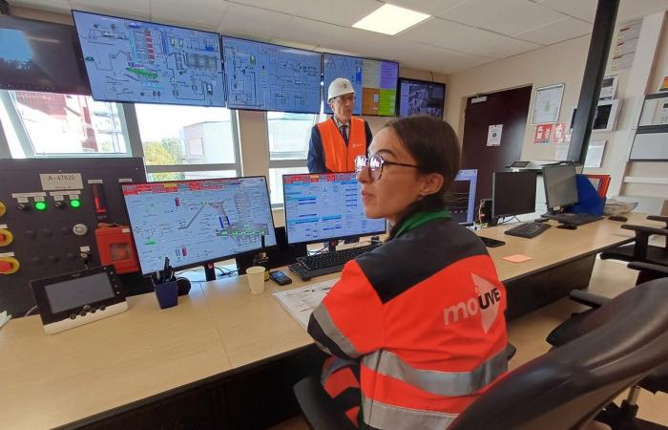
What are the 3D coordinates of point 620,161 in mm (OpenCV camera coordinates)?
(3238, -598, 3184)

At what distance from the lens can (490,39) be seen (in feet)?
11.5

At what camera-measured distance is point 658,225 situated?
2369 millimetres

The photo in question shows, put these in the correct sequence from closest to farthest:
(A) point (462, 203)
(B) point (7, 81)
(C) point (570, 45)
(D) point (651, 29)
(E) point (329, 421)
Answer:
(E) point (329, 421) < (A) point (462, 203) < (B) point (7, 81) < (D) point (651, 29) < (C) point (570, 45)

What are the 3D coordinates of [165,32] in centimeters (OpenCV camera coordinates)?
(-167, -180, 279)

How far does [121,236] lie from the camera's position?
114cm

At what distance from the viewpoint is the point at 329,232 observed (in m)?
1.52

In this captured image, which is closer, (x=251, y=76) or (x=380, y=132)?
(x=380, y=132)

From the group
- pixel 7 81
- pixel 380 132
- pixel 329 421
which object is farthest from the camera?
pixel 7 81

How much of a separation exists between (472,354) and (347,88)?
8.33ft

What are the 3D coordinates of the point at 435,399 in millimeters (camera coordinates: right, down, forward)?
(218, 397, 606)

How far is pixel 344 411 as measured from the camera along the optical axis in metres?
0.76

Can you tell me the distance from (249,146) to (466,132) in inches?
147

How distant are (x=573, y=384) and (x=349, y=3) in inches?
126

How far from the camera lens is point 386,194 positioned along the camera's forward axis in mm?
806

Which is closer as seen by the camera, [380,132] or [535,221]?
[380,132]

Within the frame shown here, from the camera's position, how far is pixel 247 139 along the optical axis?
3732mm

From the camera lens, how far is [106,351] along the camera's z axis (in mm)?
840

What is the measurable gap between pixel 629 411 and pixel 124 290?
221 centimetres

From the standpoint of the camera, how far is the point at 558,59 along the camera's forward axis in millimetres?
3625

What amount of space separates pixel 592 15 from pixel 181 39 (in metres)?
4.19

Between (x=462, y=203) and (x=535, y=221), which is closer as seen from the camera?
(x=462, y=203)

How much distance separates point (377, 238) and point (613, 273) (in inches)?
113
